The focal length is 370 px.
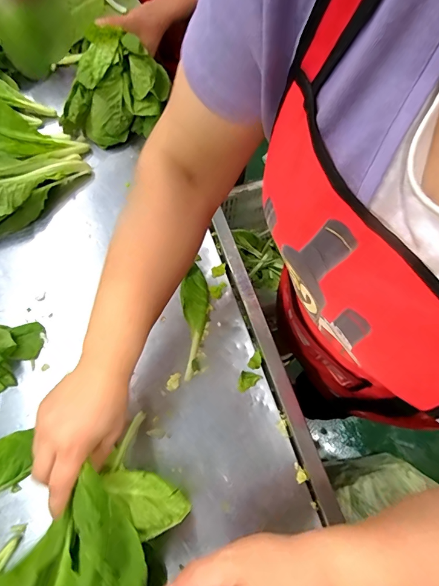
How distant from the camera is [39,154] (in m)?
0.564

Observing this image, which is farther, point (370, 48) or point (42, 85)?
point (42, 85)

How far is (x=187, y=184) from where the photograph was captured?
352mm

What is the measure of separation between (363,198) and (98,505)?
1.022 ft

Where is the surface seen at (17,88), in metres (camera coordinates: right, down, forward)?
(-0.349, -0.352, 0.644)

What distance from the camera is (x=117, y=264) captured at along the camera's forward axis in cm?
34.5

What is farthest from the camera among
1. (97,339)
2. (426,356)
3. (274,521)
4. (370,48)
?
(274,521)

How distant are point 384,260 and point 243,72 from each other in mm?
158

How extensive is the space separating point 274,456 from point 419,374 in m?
0.275

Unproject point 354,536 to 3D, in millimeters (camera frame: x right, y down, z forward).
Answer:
(95, 172, 265)

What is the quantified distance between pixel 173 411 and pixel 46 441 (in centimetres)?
16.6

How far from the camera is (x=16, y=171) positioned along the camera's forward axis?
0.533 m

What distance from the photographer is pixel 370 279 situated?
22.9cm

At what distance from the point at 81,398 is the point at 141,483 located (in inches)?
3.93

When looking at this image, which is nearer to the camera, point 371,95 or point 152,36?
point 371,95

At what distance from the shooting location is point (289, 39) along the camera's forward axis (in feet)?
0.746

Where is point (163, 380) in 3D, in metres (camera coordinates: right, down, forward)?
(-0.078, 0.122, 0.520)

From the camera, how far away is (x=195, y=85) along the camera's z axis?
11.13 inches

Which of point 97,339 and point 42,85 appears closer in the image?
point 97,339

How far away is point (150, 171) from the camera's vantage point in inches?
13.45

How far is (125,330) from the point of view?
349 mm

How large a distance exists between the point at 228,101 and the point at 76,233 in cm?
35.5

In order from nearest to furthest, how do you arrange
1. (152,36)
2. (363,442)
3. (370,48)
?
(370,48)
(152,36)
(363,442)
